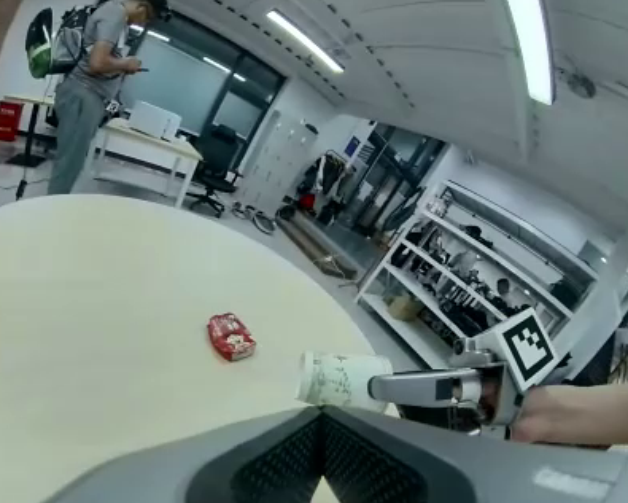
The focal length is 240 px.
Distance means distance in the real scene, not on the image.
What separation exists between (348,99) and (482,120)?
2783 millimetres

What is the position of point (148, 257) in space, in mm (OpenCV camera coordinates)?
(-353, 2, 456)

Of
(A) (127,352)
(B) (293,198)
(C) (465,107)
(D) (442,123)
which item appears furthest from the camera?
(B) (293,198)

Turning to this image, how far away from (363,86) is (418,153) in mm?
4093

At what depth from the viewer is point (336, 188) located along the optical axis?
556.2cm

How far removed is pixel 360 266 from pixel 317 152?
2.926 metres

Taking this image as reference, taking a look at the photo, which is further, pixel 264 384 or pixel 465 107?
pixel 465 107

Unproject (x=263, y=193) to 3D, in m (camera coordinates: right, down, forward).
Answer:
(-0.978, -1.140, 4.623)

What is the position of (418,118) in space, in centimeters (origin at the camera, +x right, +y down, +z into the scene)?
(165.7, -218.0, 354.8)

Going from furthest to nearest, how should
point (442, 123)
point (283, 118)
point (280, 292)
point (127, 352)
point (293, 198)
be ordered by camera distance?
1. point (293, 198)
2. point (283, 118)
3. point (442, 123)
4. point (280, 292)
5. point (127, 352)

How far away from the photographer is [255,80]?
13.626ft

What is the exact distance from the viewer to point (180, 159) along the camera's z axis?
2.796 meters

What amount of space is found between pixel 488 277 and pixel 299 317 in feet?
9.301

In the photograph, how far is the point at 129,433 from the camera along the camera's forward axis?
0.544ft

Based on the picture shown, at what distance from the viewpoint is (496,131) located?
8.273ft

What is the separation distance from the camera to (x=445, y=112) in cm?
296.6

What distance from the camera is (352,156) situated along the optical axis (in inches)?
227.62

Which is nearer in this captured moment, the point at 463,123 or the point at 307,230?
the point at 463,123

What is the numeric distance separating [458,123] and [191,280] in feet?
13.002

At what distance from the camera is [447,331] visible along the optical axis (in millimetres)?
2685

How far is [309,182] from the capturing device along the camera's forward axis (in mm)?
5322

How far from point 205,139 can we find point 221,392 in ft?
11.487

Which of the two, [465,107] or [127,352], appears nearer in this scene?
[127,352]
